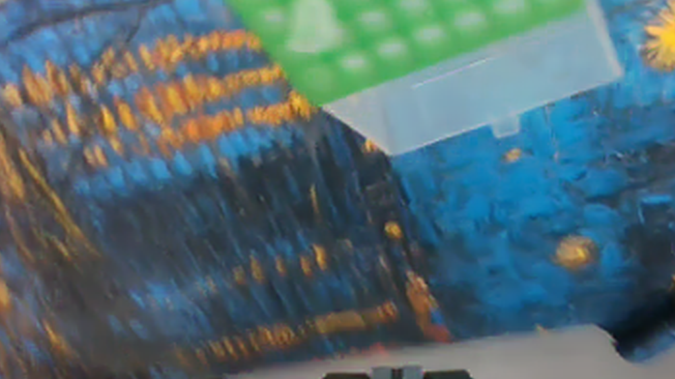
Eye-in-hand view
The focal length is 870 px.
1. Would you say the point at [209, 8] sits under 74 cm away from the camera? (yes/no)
yes
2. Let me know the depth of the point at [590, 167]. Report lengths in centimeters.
approx. 63.0 cm
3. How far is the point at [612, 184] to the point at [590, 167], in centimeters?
approx. 2.9 cm
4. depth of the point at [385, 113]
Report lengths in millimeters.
approx. 457 mm
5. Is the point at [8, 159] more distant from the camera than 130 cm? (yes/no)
no
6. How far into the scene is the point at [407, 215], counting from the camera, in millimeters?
approx. 668 mm
